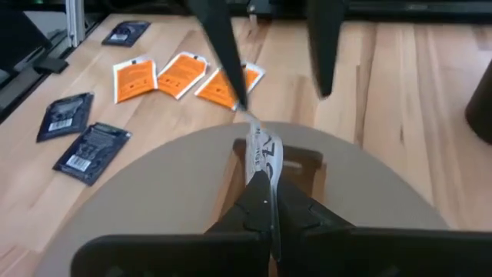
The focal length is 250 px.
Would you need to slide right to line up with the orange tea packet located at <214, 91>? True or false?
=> false
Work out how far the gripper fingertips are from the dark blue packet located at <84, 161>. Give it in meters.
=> Approximately 0.267 meters.
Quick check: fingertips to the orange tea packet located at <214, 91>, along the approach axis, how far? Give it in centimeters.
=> 23.9 centimeters forward.
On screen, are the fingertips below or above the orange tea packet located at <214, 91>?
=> Below.
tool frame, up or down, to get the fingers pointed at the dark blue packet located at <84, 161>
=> Down.
